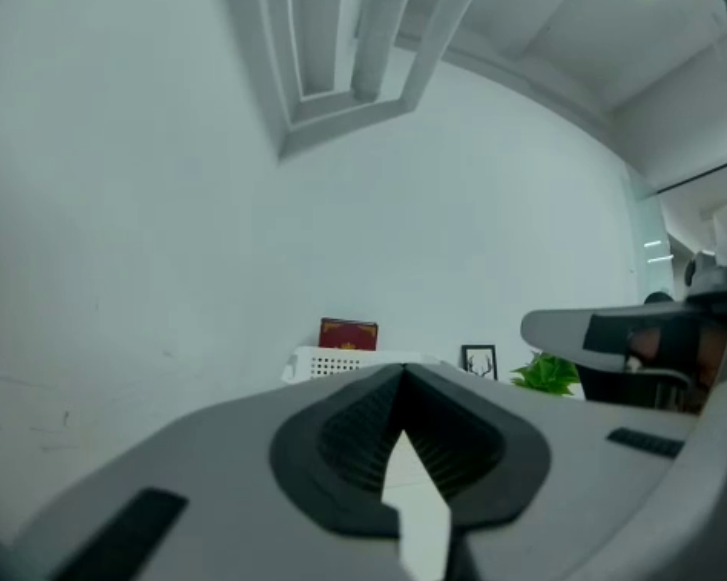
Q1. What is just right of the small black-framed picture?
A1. It is a leafy green plant.

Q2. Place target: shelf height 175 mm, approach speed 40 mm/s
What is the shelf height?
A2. The shelf height is 175 mm.

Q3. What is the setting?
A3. Indoors, by a white wall

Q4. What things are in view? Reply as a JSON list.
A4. ["gripper", "white basket", "dark red book-like object", "framed deer picture", "green plant", "white wall", "ceiling pipes"]

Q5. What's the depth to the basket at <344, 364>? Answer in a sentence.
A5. The z-distance from the camera to the basket at <344, 364> is 0.587 m.

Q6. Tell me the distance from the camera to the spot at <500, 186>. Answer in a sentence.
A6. Along the camera's viewing axis, the spot at <500, 186> is 0.909 m out.

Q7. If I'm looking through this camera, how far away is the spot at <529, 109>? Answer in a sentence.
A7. Looking through the camera, the spot at <529, 109> is about 0.975 m away.

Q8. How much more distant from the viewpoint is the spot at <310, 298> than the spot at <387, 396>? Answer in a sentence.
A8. Behind the spot at <387, 396>, at a greater camera distance, sits the spot at <310, 298>, by 0.693 m.

